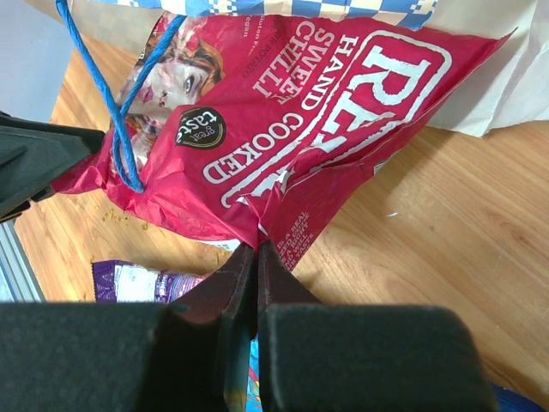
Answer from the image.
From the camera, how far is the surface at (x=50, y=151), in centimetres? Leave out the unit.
20.3
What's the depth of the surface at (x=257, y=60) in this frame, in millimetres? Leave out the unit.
201
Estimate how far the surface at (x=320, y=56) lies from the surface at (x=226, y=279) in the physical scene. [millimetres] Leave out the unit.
149
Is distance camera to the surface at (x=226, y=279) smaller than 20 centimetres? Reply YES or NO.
YES
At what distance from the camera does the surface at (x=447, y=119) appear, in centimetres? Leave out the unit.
18.3
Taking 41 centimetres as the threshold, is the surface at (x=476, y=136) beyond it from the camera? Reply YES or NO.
NO
